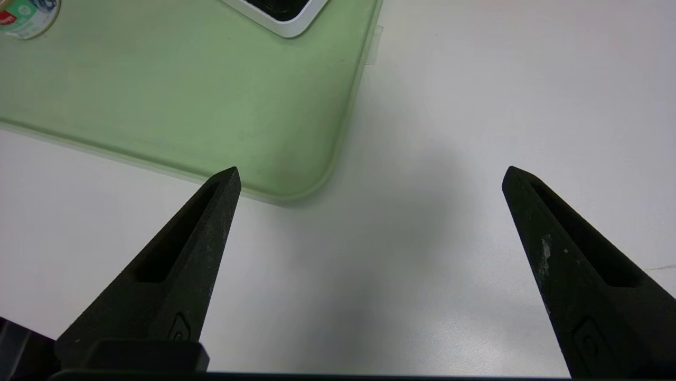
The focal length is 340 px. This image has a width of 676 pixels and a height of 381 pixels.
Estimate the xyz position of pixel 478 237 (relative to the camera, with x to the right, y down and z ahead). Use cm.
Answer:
(8.4, 2.7, 20.8)

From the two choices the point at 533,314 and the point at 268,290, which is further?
the point at 268,290

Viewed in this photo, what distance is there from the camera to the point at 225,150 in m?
0.249

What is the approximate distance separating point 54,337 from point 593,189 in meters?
0.382

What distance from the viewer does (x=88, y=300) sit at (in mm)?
252

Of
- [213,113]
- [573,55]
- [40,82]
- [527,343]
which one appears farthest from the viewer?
[40,82]

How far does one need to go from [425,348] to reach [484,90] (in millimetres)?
166

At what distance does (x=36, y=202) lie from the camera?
27.5 centimetres

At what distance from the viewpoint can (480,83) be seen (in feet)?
0.733

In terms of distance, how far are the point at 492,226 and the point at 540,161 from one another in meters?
0.050

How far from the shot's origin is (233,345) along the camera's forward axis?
0.226 m

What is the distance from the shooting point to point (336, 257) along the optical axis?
222 mm

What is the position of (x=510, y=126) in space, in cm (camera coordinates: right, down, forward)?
(10.7, -4.2, 21.5)

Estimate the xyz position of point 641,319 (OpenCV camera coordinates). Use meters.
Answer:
(0.055, 0.023, 0.062)

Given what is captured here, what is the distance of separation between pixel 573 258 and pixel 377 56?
19.8 centimetres

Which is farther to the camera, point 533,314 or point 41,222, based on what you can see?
point 41,222

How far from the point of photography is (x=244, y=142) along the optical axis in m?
0.247

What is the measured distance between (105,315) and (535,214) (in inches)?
4.12

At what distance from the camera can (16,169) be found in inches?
11.21

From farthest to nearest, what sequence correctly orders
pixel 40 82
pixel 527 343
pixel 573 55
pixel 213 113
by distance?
pixel 40 82, pixel 213 113, pixel 573 55, pixel 527 343

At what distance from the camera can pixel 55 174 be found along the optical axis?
27.6 cm

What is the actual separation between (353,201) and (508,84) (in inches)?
4.93

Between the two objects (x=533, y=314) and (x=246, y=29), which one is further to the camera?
(x=246, y=29)
